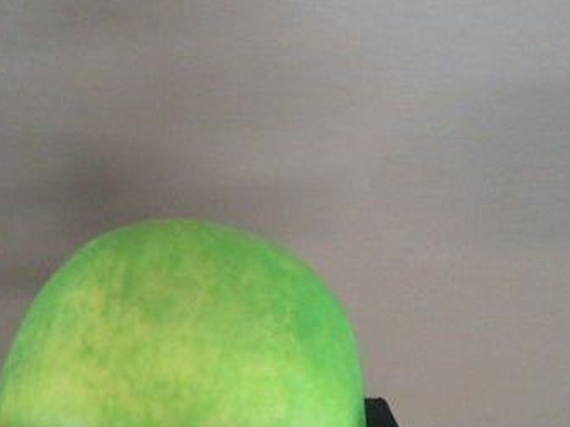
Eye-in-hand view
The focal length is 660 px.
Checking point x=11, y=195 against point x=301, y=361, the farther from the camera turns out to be point x=11, y=195.
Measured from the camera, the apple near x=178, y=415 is 4.2 inches away.
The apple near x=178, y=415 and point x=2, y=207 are 9.6 inches apart.
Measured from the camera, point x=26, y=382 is 4.4 inches away.
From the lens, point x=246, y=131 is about 11.9 inches away.
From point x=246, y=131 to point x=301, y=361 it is 7.7 inches.
